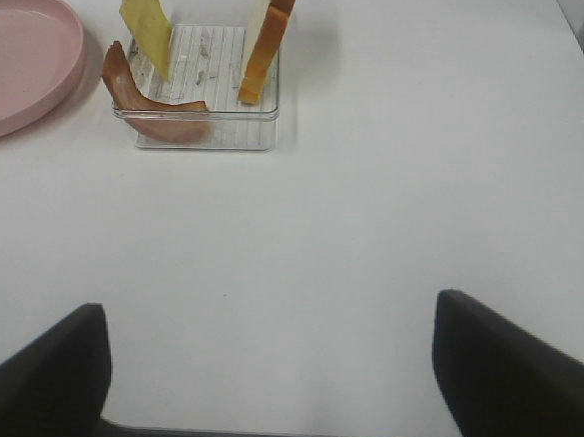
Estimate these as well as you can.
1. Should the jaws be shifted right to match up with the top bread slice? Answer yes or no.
yes
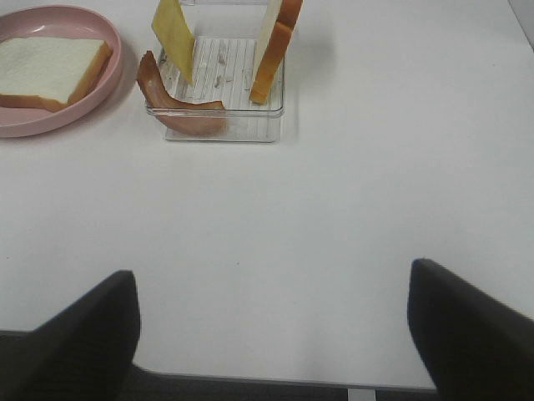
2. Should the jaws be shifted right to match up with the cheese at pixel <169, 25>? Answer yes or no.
no
